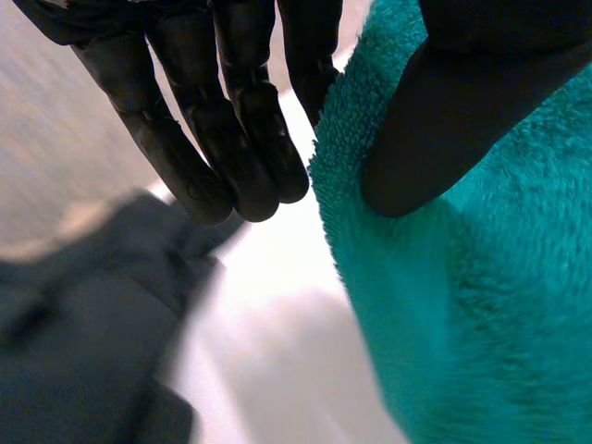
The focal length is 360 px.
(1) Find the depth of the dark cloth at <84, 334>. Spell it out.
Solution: Nine inches
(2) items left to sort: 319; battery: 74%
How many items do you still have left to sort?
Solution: You have 319 items left to sort.
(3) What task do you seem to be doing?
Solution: Handling pieces of fabric
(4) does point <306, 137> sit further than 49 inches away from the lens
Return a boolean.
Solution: False
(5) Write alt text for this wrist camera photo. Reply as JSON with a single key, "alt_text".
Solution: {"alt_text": "A black robotic hand beside a fuzzy teal cloth, with a blurry dark cloth on a pale surface in the background."}
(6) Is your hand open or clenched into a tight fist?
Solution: Your hand is partly open, with its fingers extended rather than clenched into a fist.
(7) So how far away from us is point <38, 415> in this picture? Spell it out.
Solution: Seven inches
